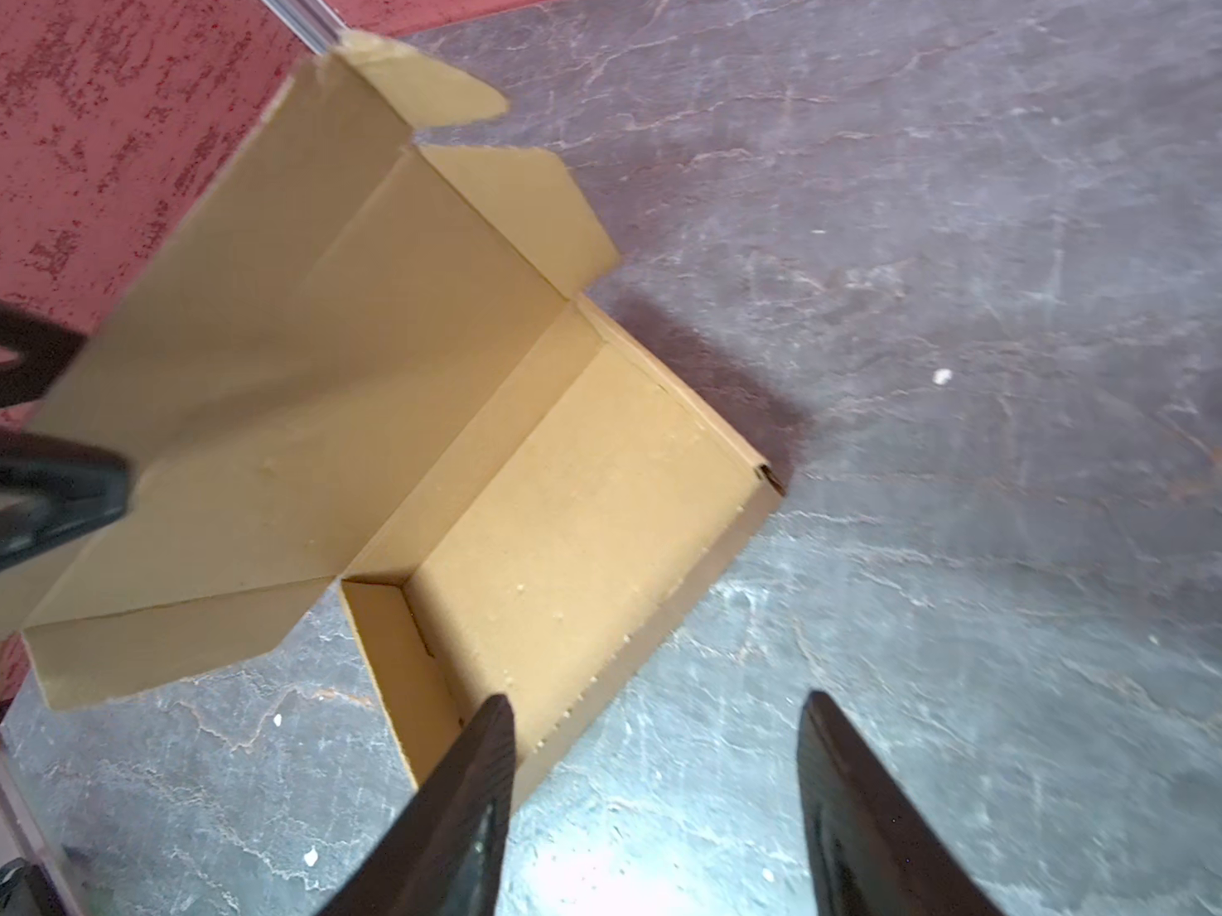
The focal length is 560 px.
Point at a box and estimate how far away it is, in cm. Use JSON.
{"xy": [378, 407], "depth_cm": 23.3}
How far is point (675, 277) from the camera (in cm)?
32.9
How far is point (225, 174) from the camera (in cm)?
13.7
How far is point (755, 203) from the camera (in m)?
0.32
